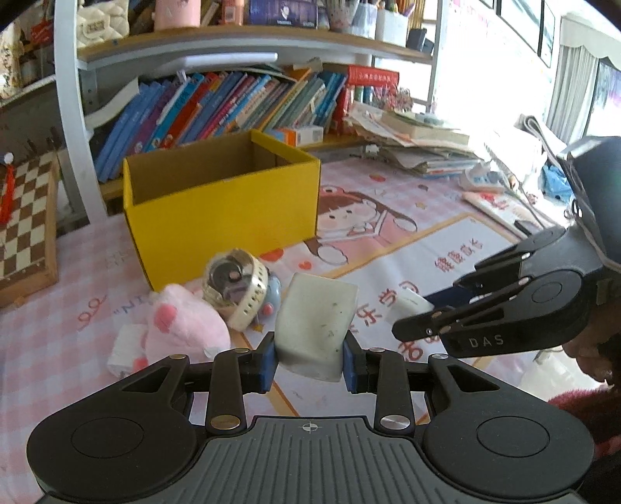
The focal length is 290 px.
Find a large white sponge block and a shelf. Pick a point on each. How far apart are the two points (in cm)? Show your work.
Large white sponge block: pixel (314, 325), depth ≈ 13.9 cm
Shelf: pixel (259, 40), depth ≈ 51.4 cm
Gap across the image ≈ 57.1 cm
Depth gap = 51.4 − 13.9 = 37.5 cm
Straight-line distance = √(gap across the image² + depth gap²) = √(57.1² + 37.5²) = 68.3 cm
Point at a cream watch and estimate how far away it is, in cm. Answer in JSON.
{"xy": [243, 293], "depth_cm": 26.2}
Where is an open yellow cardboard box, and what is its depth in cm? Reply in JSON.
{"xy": [221, 213], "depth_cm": 31.0}
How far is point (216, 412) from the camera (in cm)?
6.3
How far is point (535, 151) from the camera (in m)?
1.416
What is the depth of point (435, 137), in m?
0.601
